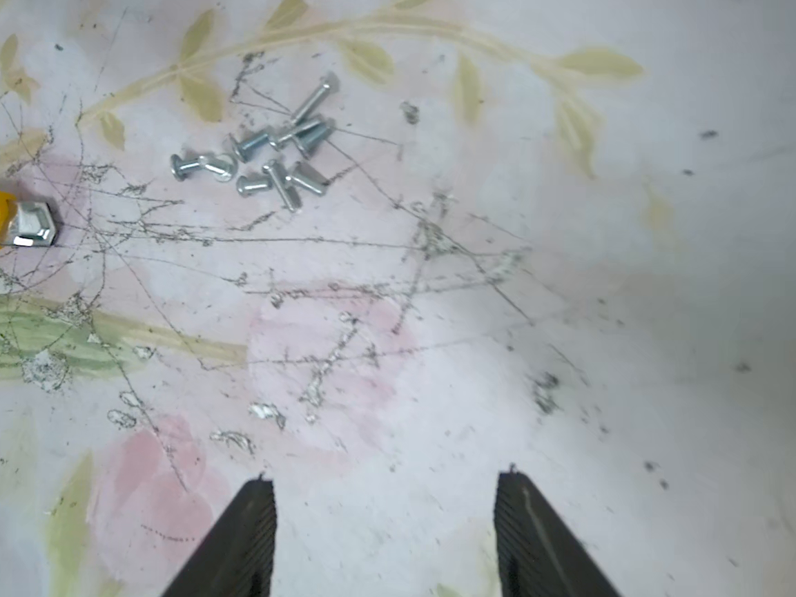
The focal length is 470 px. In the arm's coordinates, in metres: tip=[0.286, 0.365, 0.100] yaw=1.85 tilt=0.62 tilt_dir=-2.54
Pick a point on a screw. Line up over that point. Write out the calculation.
Screw: at (274, 167)
Going straight down, the gripper lands at: (431, 409)
Offset right in the picture ≈ -0.065 m
Offset up in the picture ≈ 0.089 m
Picture right, in the arm's axes = (cos(yaw), sin(yaw)) = (cos(1.85), sin(1.85)) = (-0.276, 0.961)
Picture up, in the arm's axes = (-sin(yaw), cos(yaw)) = (-0.961, -0.276)
Move = offset right × picture right + offset up × picture up = -0.065 × (-0.276, 0.961) + 0.089 × (-0.961, -0.276) = (-0.068, -0.087) m
Target = tip + move = (0.286, 0.365) + (-0.068, -0.087) = (0.218, 0.278) m
Distance to move = √((-0.068)² + (-0.087)²) = 0.110 m
Lined up before moving (within 0.02 m)? 0.110 ≥ 0.02, so no
